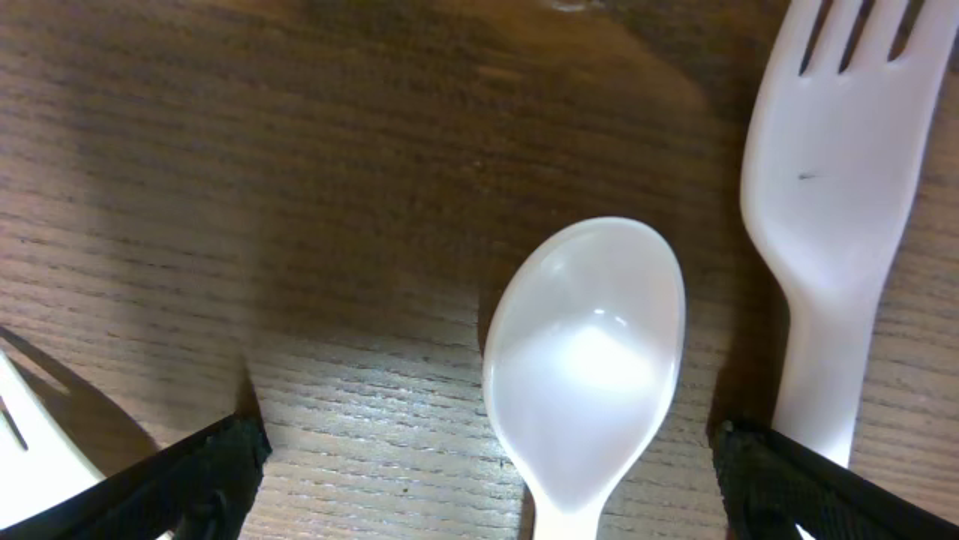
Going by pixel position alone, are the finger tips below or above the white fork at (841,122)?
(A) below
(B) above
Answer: A
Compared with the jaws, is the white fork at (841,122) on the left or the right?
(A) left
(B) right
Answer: B
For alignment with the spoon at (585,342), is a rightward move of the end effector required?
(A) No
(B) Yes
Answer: B
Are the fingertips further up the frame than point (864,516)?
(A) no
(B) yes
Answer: B
